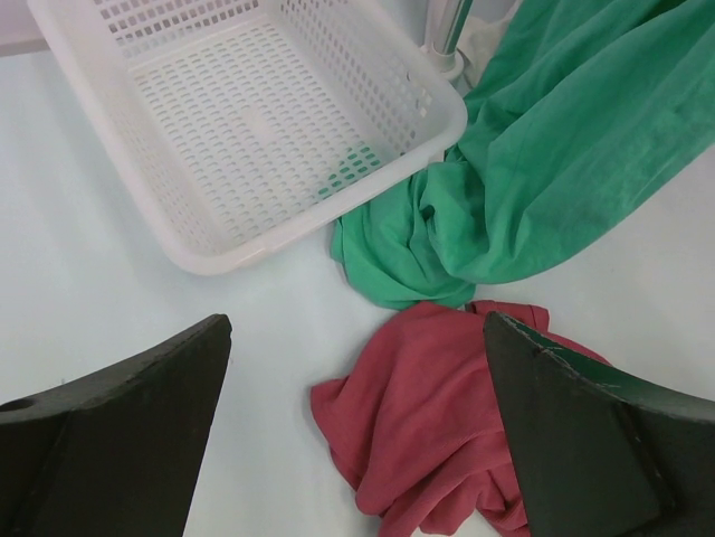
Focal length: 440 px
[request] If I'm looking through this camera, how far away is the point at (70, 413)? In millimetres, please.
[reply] 69 mm
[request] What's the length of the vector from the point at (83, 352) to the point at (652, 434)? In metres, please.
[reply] 0.421 m
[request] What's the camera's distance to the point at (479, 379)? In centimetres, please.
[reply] 34.0 cm
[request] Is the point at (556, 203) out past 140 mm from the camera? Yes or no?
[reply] yes
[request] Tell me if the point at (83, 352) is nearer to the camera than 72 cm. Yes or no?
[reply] yes
